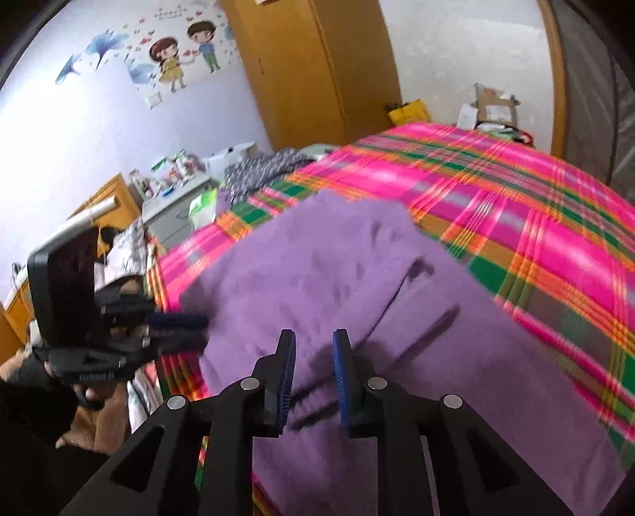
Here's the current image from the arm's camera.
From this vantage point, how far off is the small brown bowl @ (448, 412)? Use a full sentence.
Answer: I can't spot any small brown bowl.
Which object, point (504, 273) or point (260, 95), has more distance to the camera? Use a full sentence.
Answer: Seen from the camera, of point (504, 273) and point (260, 95) the further one is point (260, 95).
